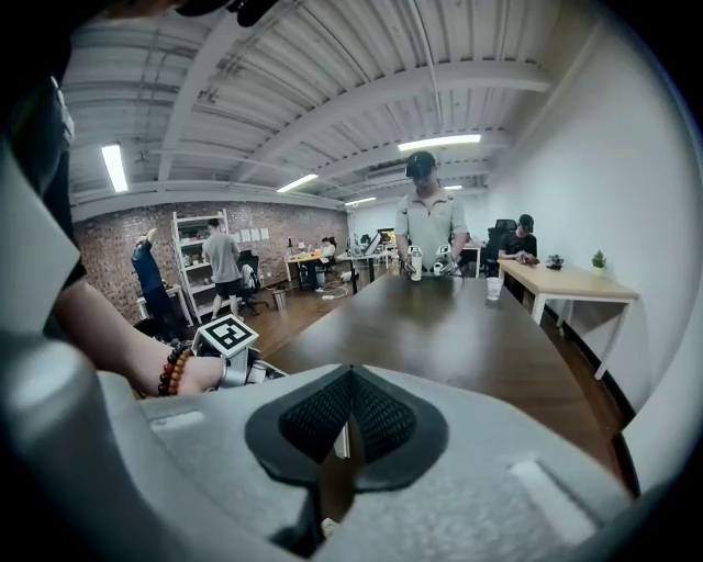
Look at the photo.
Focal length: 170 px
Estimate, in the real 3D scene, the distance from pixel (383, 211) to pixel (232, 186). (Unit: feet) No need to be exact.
The distance is about 15 feet.

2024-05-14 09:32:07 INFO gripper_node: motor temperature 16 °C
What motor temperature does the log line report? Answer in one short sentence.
The log line reports a motor temperature of 16 °C.

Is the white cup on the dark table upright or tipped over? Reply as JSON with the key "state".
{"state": "upright"}

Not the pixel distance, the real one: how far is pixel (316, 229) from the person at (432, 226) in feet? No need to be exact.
18 feet or so.

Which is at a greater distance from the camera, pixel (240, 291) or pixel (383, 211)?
It's pixel (383, 211).

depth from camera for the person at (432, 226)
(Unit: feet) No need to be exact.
The camera is 3 feet from the person at (432, 226).

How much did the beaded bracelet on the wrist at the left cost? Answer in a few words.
Can't tell from the photo.

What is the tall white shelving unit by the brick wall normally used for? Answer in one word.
Storage

